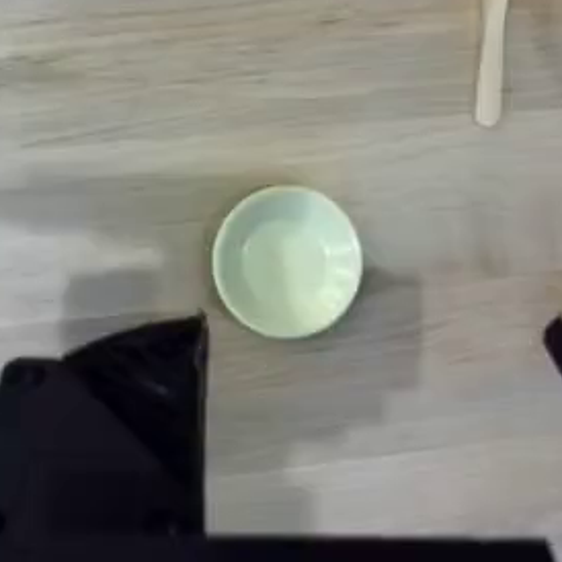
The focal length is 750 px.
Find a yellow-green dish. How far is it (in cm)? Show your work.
Location: (288, 261)
Opposite edges: (210, 262), (364, 262)
Size in the image = 364 - 210 = 154 px
True size ≈ 8.2 cm
Distance = focal length * true size / size in the image = 750 * 8.2 / 154 = 39.9 cm
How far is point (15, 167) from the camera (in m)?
0.384
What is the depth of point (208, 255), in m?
0.397
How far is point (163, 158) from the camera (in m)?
0.394
